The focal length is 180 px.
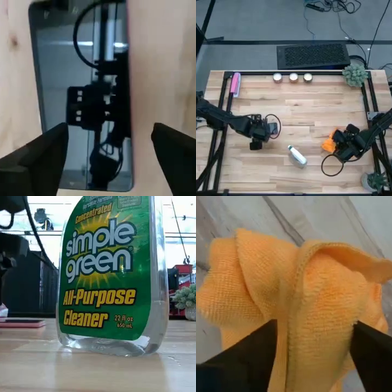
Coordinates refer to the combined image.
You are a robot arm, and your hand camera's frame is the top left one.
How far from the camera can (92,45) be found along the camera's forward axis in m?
0.13

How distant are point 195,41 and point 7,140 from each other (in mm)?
173

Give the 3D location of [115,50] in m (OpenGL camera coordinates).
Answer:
(0.013, 0.035, -0.130)

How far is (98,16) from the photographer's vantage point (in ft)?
0.42

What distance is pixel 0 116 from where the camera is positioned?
0.512 ft

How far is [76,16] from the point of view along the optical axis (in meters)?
0.13

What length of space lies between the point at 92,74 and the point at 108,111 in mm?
31

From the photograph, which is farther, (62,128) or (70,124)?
(70,124)

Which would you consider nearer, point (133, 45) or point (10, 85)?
point (133, 45)

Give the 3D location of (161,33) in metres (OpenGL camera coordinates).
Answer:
(0.045, 0.046, -0.125)

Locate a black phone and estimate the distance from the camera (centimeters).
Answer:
[82,81], 13.7 centimeters

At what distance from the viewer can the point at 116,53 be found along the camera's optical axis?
0.427 feet

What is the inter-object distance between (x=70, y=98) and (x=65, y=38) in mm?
46

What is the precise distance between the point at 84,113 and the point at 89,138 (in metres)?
0.02

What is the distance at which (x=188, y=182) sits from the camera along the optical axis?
7.3cm

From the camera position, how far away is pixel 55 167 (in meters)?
0.08

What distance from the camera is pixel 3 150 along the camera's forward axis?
0.526ft

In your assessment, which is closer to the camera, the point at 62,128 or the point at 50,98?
the point at 62,128
